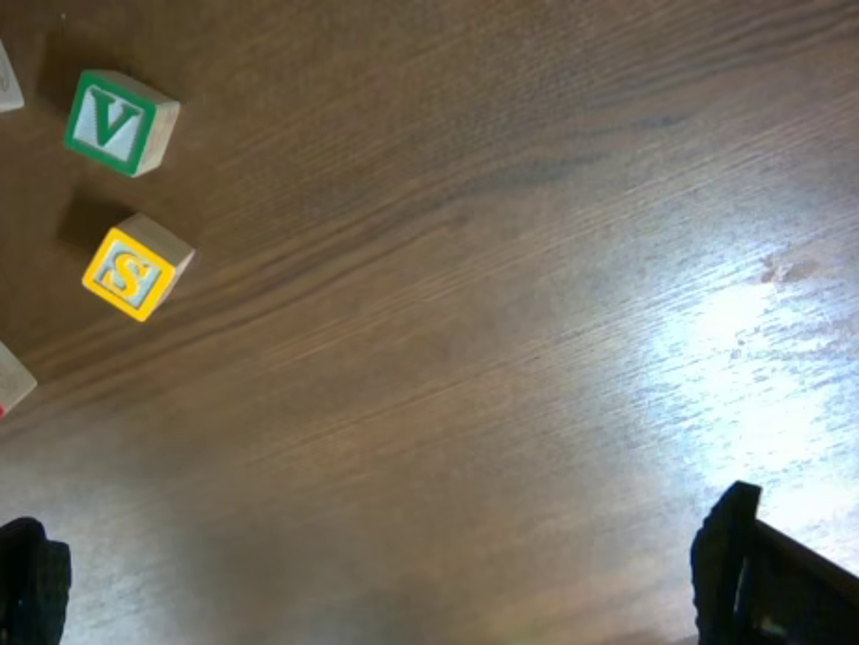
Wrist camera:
Suppose the image is mirrored top-to-bottom; is the yellow-faced cube at pixel (140, 260) then positioned lower in it than the green-faced cube at pixel (124, 114)?
A: no
B: yes
-> A: no
If a grasp were aimed at the exact centre of this view, on which side of the green-faced cube at pixel (124, 114) would the gripper close, right or left?
A: left
B: right
-> B: right
Which way should I slide the crop box to centre the yellow-faced cube at pixel (140, 260), right or left?
A: right
B: left
-> B: left
